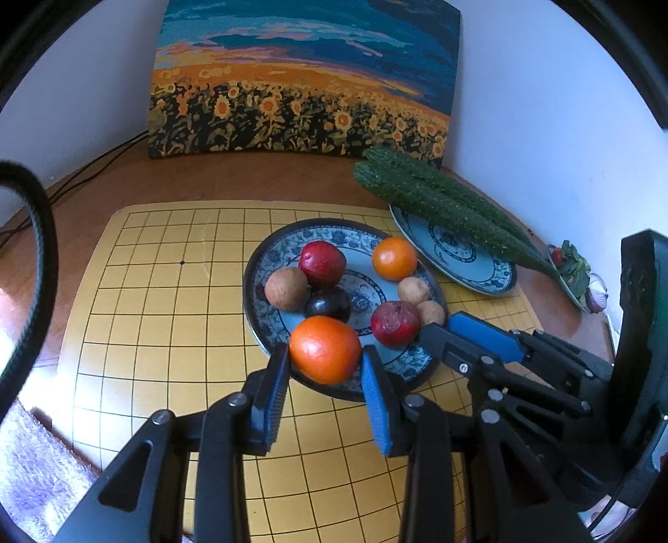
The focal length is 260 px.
Between the brown fruit @ (x=430, y=311) and the sunflower painting @ (x=301, y=84), which is nearer the lens?
Options: the brown fruit | the sunflower painting
the brown fruit
distance camera point (x=126, y=210)
Options: 27.9 cm | 19.2 cm
19.2 cm
If you measured straight from the dark plum @ (x=327, y=302) to the blue patterned plate @ (x=250, y=292) with a ruler, what would you get?
Options: 4.9 cm | 2.9 cm | 1.7 cm
4.9 cm
Quick sanity check: the dark plum @ (x=327, y=302) more than 20 cm out from the camera?
Options: Yes | No
No
How far apart are the sunflower painting @ (x=301, y=84) and the yellow grid mat @ (x=167, y=292) in real space, point to point?
Options: 52.4 cm | 31.7 cm
31.7 cm
Which object has the greater depth, point (x=175, y=204) or the yellow grid mat @ (x=167, y=292)?
Options: point (x=175, y=204) | the yellow grid mat @ (x=167, y=292)
point (x=175, y=204)
Need depth of point (x=424, y=150) from the camera.
Options: 39.2 cm | 96.5 cm | 151.4 cm | 61.5 cm
39.2 cm
Quick one: depth of the blue patterned plate @ (x=250, y=292)?
Options: 27.9 cm | 15.4 cm
15.4 cm
